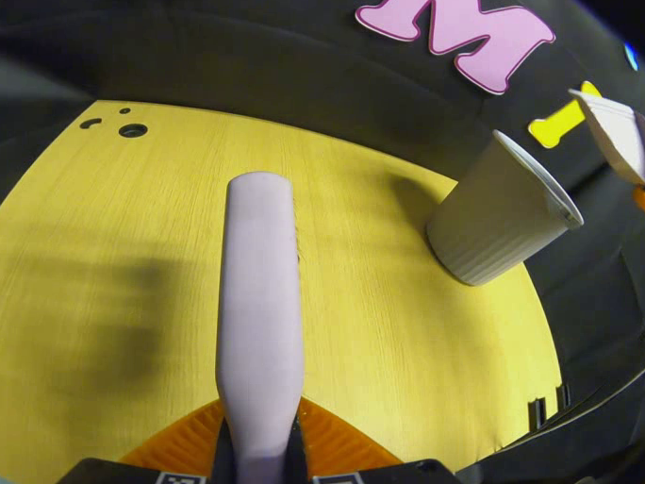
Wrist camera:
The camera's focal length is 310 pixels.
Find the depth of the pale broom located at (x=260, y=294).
0.114m.
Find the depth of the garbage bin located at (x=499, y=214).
0.405m.
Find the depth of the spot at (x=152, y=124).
0.445m.
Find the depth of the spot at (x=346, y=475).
0.064m.
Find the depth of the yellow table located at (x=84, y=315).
0.212m.
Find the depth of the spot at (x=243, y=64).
0.435m.
